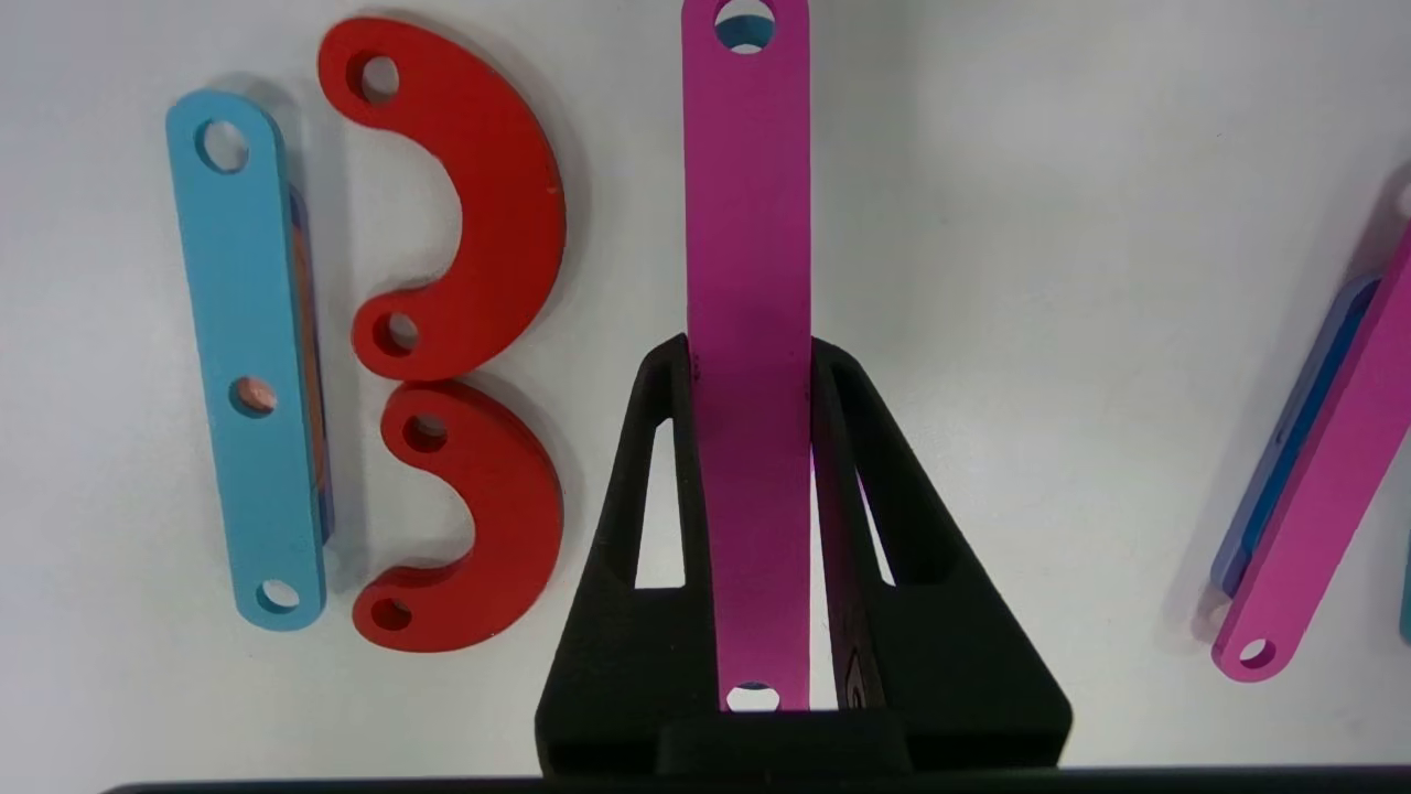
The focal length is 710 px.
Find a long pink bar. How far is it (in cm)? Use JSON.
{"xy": [746, 89], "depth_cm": 10.5}
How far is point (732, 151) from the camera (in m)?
0.108
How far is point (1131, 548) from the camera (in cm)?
18.6
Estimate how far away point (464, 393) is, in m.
0.159
